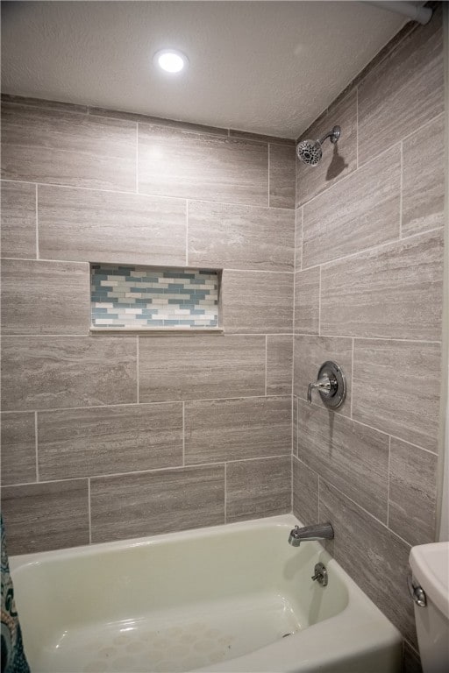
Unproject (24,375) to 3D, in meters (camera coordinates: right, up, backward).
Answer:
(-0.85, -0.17, -1.49)

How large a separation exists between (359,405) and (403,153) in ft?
2.86

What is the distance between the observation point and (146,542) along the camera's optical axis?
63.8 inches

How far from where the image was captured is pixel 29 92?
4.71 ft

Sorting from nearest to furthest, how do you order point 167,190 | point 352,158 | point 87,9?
1. point 87,9
2. point 352,158
3. point 167,190

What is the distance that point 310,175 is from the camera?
1.67 meters

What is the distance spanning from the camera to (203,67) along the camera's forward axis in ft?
4.21

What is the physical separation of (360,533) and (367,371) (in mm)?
611

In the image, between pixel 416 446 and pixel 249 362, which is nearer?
pixel 416 446

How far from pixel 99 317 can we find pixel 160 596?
132 centimetres

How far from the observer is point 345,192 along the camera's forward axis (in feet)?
4.66

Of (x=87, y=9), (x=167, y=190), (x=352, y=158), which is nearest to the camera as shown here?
(x=87, y=9)

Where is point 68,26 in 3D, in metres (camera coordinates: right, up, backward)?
(-0.50, 0.99, -1.12)

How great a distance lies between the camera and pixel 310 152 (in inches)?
55.7

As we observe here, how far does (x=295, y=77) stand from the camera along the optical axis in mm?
1344

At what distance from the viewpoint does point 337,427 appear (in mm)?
1463

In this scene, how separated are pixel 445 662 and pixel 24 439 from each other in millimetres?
1559

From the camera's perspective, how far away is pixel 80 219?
1.52 m

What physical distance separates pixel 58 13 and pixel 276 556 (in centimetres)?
231

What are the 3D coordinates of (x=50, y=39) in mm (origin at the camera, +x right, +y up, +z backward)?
(-583, 994, -1171)

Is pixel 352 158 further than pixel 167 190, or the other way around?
pixel 167 190

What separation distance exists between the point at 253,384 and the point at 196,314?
46cm

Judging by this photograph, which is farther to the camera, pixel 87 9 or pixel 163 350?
pixel 163 350
